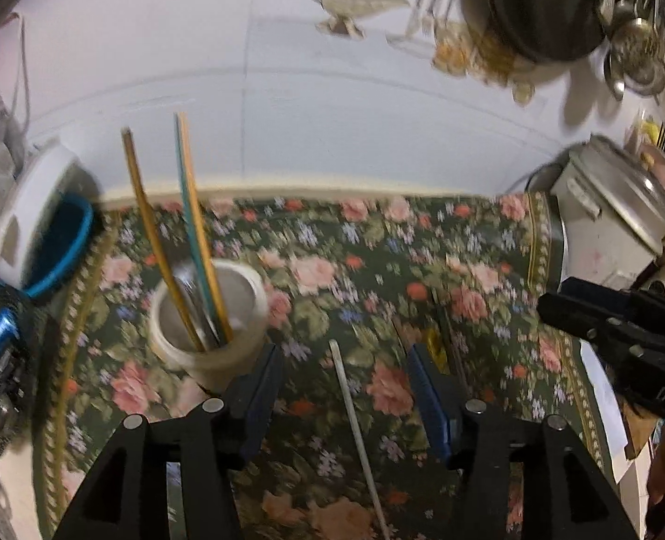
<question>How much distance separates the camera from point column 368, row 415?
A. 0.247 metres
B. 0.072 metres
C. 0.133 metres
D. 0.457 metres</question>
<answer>A</answer>
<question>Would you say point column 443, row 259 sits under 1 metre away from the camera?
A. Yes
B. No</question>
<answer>A</answer>
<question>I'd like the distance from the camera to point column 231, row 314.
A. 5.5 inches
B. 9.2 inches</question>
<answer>B</answer>
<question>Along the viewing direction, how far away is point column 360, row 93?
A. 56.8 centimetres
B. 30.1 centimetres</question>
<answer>B</answer>
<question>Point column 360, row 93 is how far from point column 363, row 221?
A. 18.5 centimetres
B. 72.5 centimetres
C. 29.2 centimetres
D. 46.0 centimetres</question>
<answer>A</answer>
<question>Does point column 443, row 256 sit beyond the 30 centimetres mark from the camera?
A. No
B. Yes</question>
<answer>B</answer>
